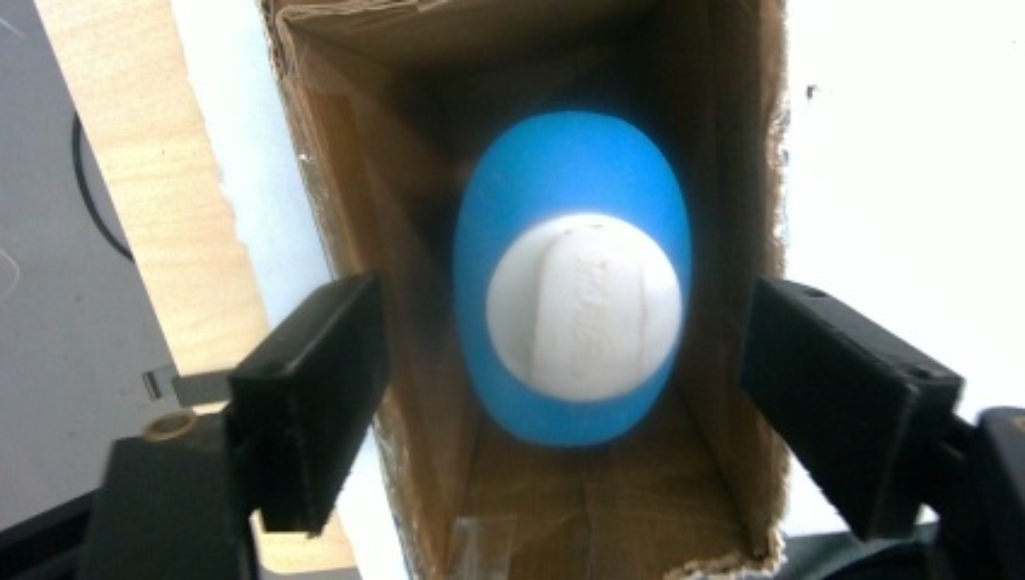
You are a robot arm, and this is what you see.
The distance from the camera to the white cap at (586, 298) is 8.4 cm.
The camera sees the carton at (525, 489) at a depth of 17.9 cm.
The width across the white cap at (586, 298) works out to 3.2 cm.
